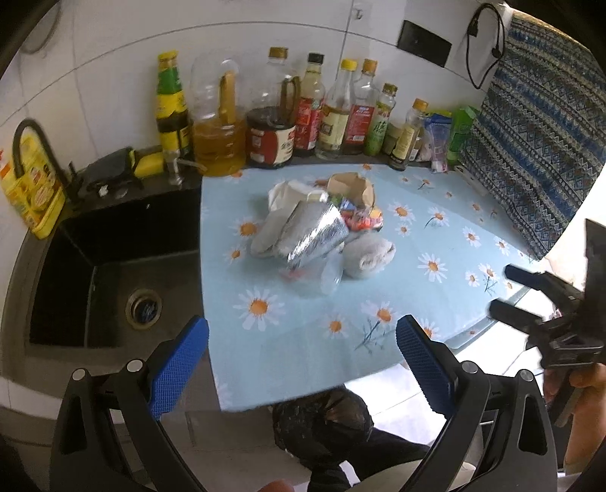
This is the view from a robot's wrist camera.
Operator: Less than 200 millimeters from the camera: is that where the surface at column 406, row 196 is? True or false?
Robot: False
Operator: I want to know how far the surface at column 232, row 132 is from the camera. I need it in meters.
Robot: I'd say 0.385 meters.
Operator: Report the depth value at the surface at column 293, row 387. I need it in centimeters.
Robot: The surface at column 293, row 387 sits about 24.3 centimeters away.
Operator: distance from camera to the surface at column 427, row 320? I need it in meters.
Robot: It's 0.314 meters away.
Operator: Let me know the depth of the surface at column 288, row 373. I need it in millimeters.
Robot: Looks like 253 millimeters.
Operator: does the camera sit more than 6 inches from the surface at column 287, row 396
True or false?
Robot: True
